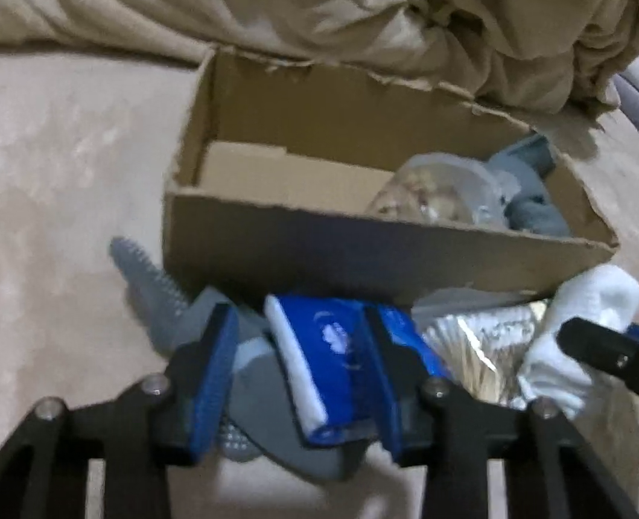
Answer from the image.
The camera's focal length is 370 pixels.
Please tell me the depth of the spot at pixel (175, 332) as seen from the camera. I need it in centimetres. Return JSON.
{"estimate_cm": 12.4}

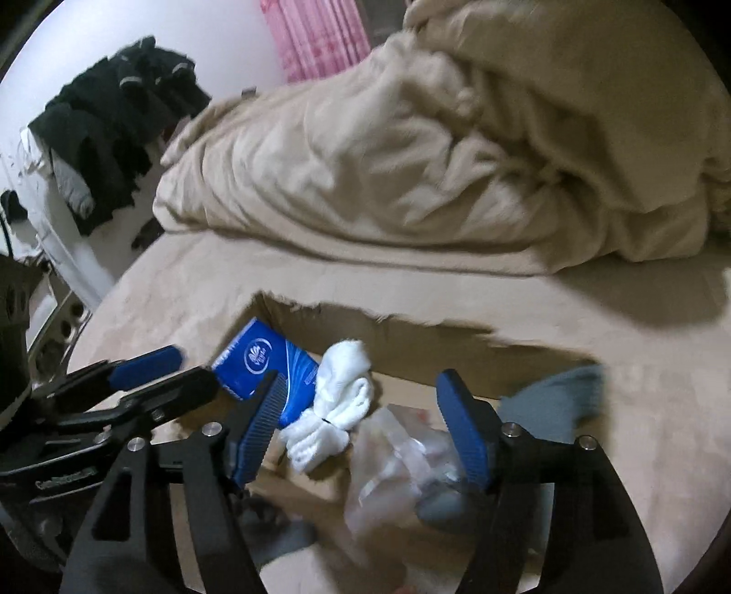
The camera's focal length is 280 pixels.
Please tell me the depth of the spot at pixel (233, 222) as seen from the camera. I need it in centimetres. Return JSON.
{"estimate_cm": 42.2}

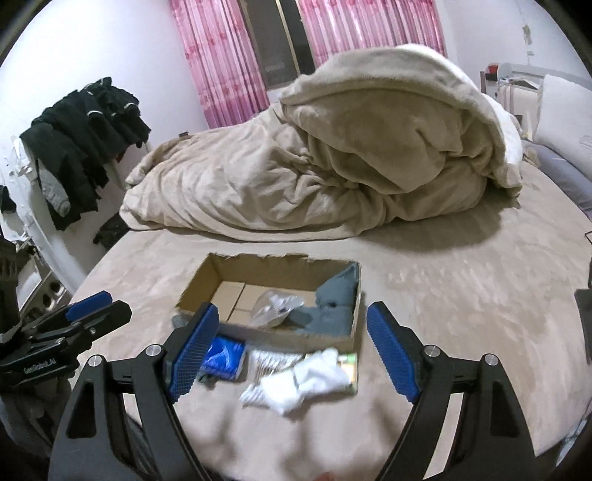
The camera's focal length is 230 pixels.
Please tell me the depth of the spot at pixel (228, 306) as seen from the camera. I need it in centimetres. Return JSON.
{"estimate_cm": 36.6}

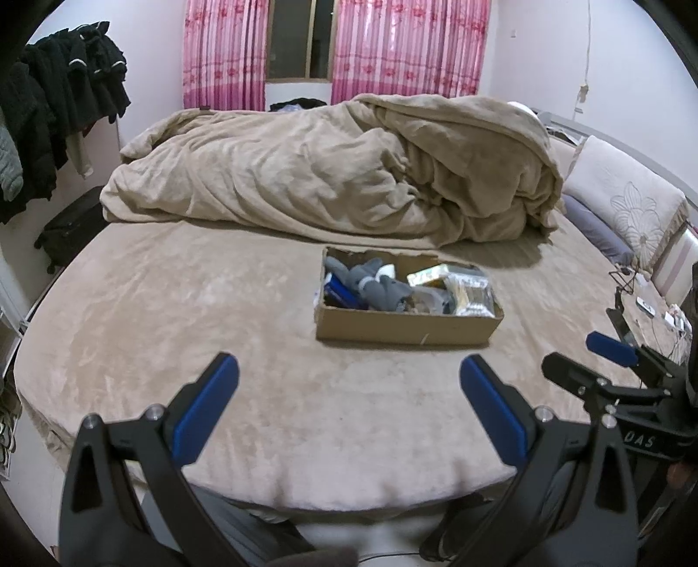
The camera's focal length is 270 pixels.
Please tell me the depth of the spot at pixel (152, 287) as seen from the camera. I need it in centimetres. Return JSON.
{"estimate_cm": 37.5}

